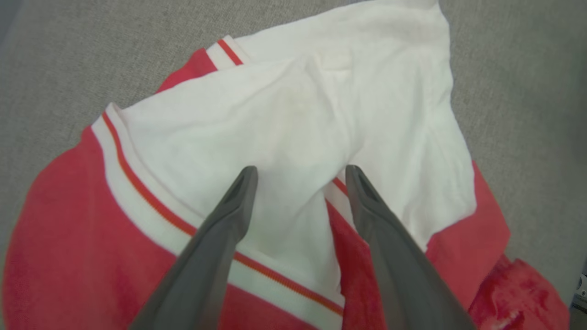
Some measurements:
Given point [538, 166] and point [196, 184], return the one farther from the camera.
point [538, 166]
Let me know whether point [326, 140] is farther from the camera than 5 cm. Write 1 for yes and 0 for no.
1
Is the gap between the camera and point [143, 107] smaller than 24 cm? Write 1 for yes and 0 for no.
1
Estimate the camera's range to point [271, 79].
approximately 13 cm
Distance, point [476, 117] to point [538, 166]?
approximately 6 cm
How far is point [190, 89] from me, looking through this camera?
approximately 13 cm
Please report the distance between the lens and point [476, 117].
approximately 14 cm
